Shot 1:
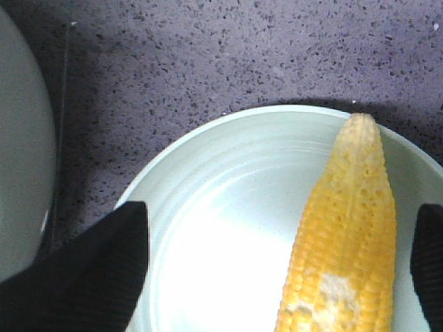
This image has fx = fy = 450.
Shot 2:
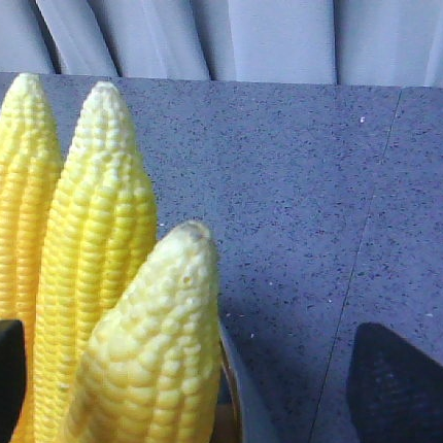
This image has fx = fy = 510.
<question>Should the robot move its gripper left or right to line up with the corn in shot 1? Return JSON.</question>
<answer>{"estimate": "right"}</answer>
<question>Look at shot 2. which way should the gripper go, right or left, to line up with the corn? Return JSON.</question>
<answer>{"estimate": "left"}</answer>
